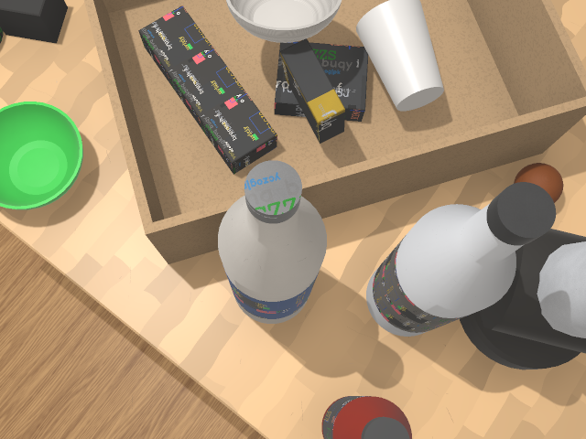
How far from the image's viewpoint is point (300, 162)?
0.65 metres

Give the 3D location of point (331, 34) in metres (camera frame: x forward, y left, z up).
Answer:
(0.690, -0.042, 0.202)

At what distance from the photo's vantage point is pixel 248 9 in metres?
0.59

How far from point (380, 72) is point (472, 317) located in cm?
24.9

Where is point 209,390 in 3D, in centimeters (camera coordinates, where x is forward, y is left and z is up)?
(58.8, 7.8, -16.1)

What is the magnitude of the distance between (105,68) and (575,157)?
0.47m

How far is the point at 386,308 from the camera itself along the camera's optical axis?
542 mm

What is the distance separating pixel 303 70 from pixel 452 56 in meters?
0.21

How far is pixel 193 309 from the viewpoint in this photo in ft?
1.99

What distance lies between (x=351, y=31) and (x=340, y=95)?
0.322 feet

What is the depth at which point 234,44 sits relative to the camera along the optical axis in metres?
0.68

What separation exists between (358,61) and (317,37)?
0.07 meters

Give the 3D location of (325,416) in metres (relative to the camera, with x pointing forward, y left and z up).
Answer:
(0.565, -0.029, -0.176)

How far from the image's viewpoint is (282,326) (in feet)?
1.99

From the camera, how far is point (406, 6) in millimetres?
603

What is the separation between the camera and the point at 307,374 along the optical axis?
1.952 feet

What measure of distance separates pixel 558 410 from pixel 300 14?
1.449 ft

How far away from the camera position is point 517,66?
0.65 m
